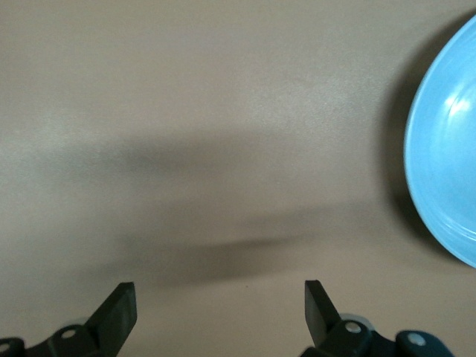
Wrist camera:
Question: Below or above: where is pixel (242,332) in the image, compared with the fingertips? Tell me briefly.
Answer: Pixel (242,332) appears below the fingertips in the image.

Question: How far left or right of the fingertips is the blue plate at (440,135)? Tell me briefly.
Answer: Estimate: 154mm right.

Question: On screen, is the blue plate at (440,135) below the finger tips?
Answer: No.

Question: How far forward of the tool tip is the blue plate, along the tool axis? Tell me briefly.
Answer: Something like 47mm.

